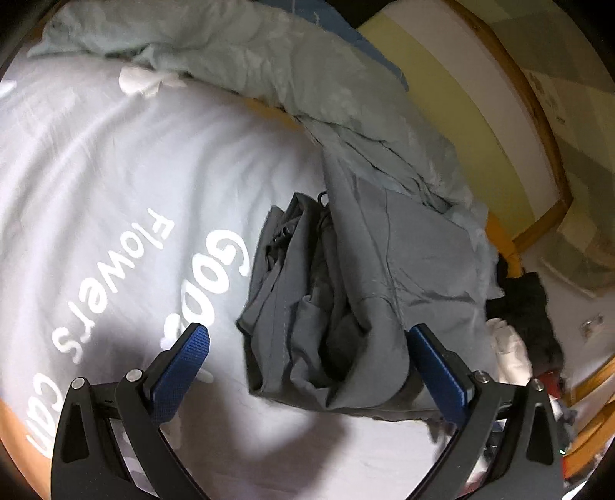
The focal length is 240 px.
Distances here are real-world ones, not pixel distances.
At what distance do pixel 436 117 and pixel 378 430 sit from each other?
1.132 m

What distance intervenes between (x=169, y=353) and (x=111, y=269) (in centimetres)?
6.1

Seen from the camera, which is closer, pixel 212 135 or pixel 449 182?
pixel 212 135

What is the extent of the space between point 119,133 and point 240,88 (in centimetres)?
30.4

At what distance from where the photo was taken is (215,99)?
0.281m

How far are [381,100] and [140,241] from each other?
623mm

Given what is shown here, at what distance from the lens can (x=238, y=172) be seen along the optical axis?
21.4cm

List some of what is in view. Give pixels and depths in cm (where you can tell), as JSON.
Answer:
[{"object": "crumpled light blue-grey duvet", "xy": [291, 77], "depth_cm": 39.8}, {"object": "white printed bedsheet", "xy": [115, 185], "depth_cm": 11.4}, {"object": "dark grey garment", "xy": [346, 292]}]

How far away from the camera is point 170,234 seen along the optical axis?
0.130 meters

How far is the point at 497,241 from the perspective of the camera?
88.8 cm

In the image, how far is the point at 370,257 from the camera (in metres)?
0.106

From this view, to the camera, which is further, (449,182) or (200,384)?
(449,182)

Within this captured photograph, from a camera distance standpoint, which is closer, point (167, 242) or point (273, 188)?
point (167, 242)

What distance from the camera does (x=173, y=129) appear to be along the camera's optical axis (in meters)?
0.183

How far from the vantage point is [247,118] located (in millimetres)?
307

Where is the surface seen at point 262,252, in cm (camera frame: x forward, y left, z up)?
(17.2, 3.2, 0.4)

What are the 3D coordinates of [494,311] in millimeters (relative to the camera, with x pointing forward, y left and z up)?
(659, -706, -205)

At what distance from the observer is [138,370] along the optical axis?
61mm
